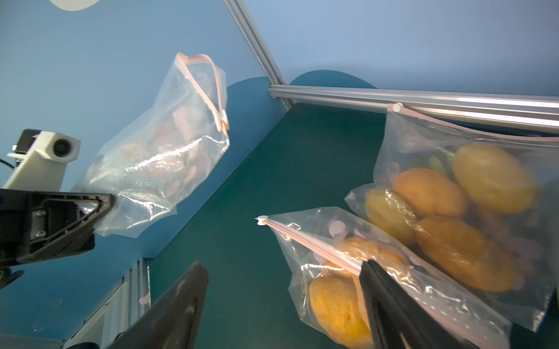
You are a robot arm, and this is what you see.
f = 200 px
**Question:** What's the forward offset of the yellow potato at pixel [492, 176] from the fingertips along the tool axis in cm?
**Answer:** 13.8

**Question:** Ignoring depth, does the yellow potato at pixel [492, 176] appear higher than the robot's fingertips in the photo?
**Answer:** yes

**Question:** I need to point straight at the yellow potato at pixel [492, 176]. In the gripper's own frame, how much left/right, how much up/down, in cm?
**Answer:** right 24.6, then down 2.4

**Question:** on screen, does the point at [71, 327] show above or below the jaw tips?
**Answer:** below

